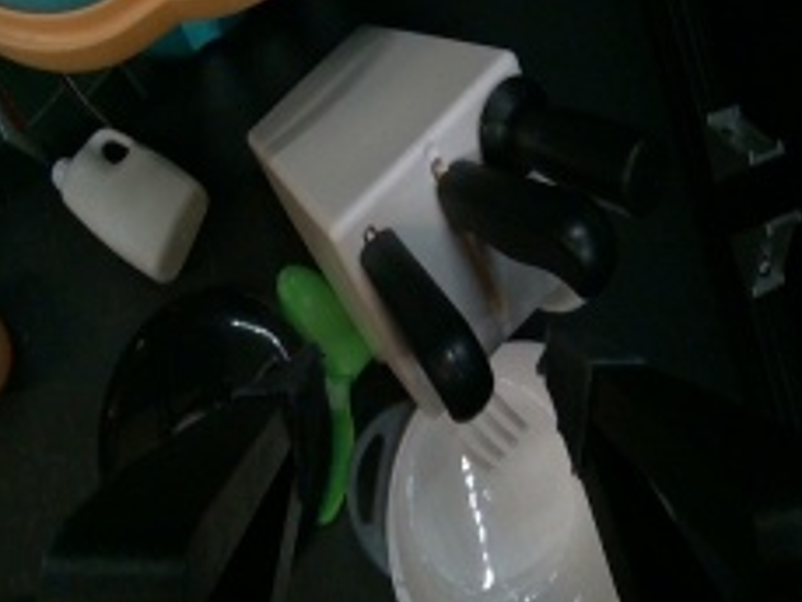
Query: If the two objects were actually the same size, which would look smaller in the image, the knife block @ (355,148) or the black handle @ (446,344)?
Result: the knife block
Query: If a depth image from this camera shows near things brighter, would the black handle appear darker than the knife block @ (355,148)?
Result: no
